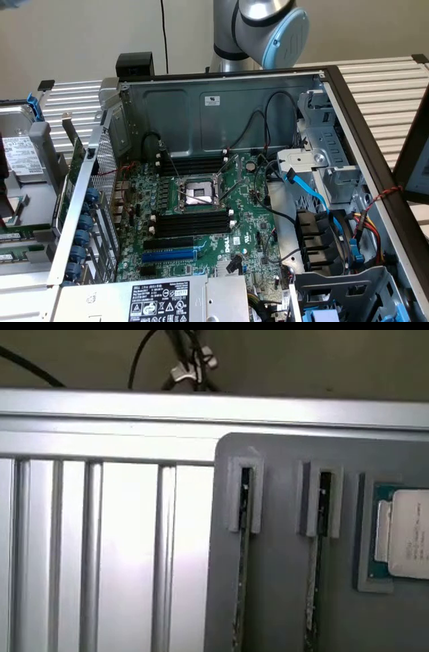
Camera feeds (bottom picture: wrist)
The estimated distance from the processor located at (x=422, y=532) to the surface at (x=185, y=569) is 5 inches.
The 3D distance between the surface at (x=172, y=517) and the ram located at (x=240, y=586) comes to 2 inches.
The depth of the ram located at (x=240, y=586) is 8 inches.
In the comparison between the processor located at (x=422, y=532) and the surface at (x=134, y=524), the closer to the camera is the processor located at (x=422, y=532).
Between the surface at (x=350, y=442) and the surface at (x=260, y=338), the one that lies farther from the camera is the surface at (x=260, y=338).
